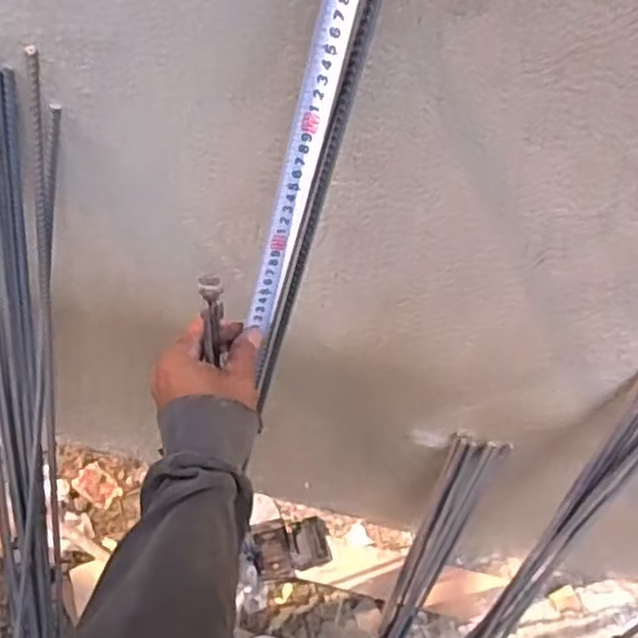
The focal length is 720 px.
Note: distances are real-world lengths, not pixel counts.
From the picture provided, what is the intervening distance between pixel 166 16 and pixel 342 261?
0.302m

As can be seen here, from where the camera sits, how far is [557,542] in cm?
99.3

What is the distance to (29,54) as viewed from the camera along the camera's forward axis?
581mm

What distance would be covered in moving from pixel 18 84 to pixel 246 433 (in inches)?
14.36

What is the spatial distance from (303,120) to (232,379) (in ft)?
0.648

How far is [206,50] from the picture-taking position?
0.553m

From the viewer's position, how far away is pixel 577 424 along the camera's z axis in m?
0.931

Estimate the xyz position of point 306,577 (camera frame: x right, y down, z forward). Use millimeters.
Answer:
(-29, 515, 1445)

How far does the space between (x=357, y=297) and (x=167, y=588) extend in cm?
43.8

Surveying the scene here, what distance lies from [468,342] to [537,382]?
0.114 m

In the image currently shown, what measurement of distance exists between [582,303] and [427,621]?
3.066 ft

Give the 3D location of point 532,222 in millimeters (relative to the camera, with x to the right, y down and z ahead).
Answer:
(185, -84, 639)

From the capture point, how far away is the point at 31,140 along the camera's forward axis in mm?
639

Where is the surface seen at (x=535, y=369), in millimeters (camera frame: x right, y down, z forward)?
(251, 59, 857)

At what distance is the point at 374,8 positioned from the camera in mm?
470

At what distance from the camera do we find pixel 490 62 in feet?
1.673

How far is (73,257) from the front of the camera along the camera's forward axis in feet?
2.792

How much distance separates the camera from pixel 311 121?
0.464 metres
